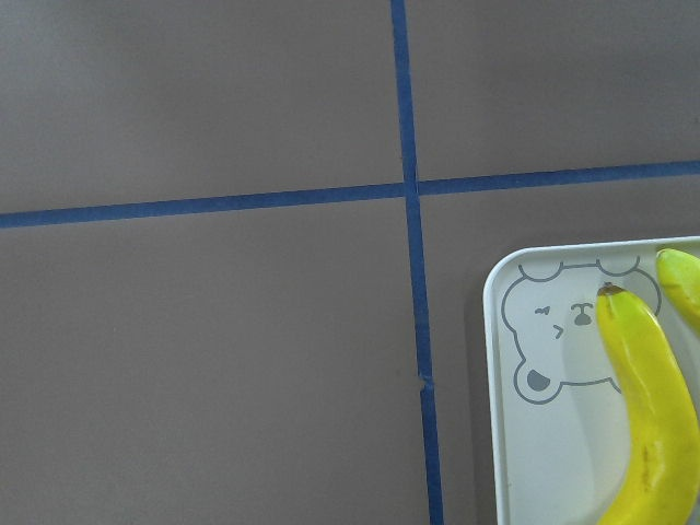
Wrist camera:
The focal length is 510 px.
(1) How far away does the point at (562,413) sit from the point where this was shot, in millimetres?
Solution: 359 millimetres
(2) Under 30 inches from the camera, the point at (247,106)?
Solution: Yep
